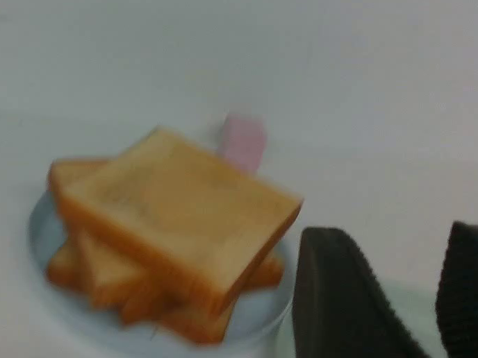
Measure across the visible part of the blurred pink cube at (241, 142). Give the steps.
True span ≈ 4.5 cm
Endpoints: (218, 136), (265, 148)
Apparent span = √((265 - 218)² + (148 - 136)²) = 49 px
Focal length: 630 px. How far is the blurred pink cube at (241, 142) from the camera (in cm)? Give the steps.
Distance from the camera = focal length × true span / apparent span = 630 × 4.5 / 49 = 57.9 cm
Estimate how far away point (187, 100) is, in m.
0.60
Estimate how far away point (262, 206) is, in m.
0.38
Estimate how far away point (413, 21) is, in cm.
59.1
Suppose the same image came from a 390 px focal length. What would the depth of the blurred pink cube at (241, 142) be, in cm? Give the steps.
Distance from the camera = focal length × true span / apparent span = 390 × 4.5 / 49 = 35.8 cm
